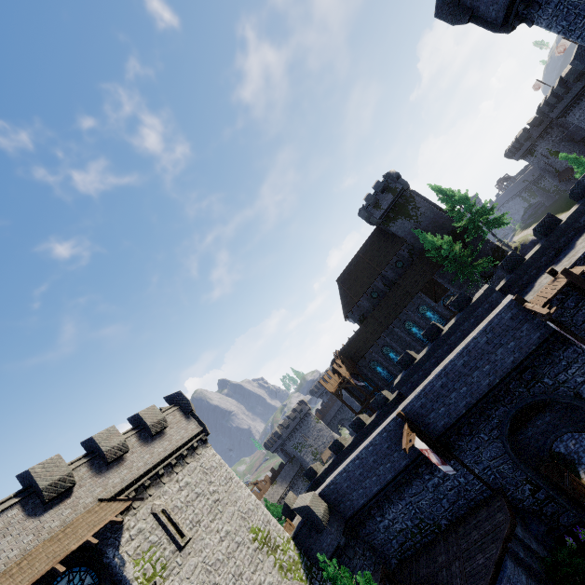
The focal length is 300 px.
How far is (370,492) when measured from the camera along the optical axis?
2080 cm

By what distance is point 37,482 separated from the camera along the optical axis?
552 inches

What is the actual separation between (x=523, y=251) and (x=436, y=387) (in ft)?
86.6

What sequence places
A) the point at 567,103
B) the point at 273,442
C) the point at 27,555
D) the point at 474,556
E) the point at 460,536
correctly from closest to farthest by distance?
the point at 27,555 < the point at 474,556 < the point at 460,536 < the point at 567,103 < the point at 273,442

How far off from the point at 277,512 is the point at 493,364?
3377 cm

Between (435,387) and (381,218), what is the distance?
106ft

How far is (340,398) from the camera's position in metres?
40.3

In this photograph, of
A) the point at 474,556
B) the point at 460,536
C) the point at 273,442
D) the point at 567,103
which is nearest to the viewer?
the point at 474,556

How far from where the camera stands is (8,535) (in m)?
12.6

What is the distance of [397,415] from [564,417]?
9.38m

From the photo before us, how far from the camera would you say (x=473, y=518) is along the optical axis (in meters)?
18.1

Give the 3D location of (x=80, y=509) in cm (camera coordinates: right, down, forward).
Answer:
(-1025, 1049, 1454)

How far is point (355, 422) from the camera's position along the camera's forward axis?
82.8 ft

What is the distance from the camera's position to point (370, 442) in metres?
20.5

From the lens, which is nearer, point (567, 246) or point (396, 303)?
point (567, 246)

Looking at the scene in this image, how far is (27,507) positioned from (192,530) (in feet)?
26.4

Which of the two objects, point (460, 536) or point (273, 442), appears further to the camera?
point (273, 442)

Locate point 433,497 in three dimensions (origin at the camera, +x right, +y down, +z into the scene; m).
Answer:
(9.36, 13.56, 19.64)

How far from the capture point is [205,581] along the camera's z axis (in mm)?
15328

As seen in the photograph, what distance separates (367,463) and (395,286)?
28.8 m

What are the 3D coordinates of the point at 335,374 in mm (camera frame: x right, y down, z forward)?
(6727, 12642, 45804)

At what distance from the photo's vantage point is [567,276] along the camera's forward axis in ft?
48.0

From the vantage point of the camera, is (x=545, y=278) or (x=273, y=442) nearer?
(x=545, y=278)
